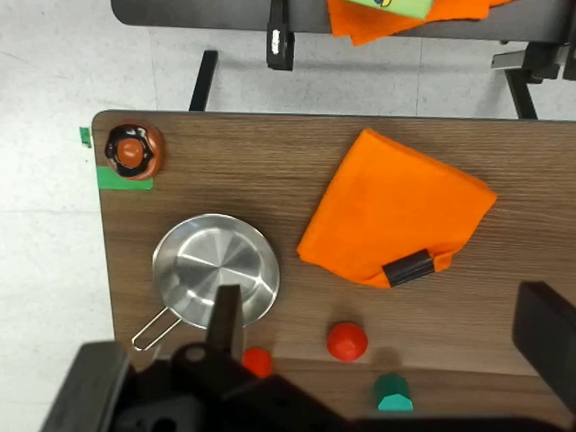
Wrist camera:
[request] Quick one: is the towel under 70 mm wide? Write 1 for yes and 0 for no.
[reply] 0
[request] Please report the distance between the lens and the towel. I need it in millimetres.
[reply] 531 mm
